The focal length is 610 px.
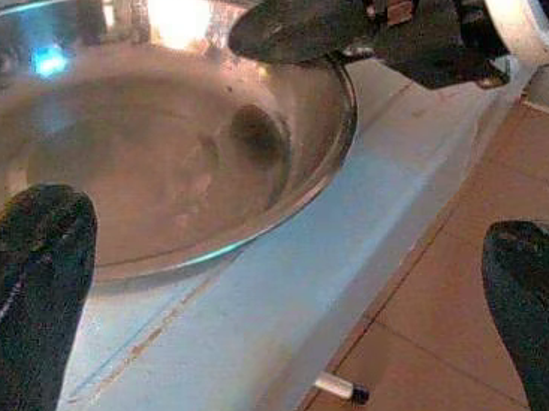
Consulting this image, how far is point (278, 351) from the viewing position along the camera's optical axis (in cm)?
16.2

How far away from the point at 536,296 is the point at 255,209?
0.128m

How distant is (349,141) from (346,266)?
0.132ft

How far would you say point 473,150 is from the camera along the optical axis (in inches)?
9.65

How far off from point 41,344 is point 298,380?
0.100 m

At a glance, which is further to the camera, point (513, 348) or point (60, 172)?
point (60, 172)

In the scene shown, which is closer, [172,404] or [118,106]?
[172,404]

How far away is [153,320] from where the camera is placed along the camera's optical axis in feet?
0.553

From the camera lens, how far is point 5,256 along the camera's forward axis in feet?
0.239

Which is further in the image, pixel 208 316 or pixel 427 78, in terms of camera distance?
pixel 427 78

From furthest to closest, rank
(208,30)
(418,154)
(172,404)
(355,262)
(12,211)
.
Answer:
(208,30), (418,154), (355,262), (172,404), (12,211)

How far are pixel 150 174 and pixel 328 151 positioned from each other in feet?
0.223

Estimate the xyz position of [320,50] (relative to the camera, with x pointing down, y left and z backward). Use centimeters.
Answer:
(-5.8, -1.7, -22.7)

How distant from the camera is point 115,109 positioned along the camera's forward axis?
0.247 m

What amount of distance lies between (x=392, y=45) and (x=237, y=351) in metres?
0.106

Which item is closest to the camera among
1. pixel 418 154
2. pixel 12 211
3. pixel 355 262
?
pixel 12 211

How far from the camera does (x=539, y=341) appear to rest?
0.087m

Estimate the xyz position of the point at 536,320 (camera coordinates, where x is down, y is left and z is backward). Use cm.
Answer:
(1.6, -3.7, -8.8)

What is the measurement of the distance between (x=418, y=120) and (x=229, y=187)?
0.259ft

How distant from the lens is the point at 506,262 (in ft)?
0.314

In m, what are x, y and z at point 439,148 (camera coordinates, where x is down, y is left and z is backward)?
(-0.021, -0.060, -0.224)

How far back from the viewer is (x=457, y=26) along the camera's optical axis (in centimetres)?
17.1

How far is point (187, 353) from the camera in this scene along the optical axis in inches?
6.34
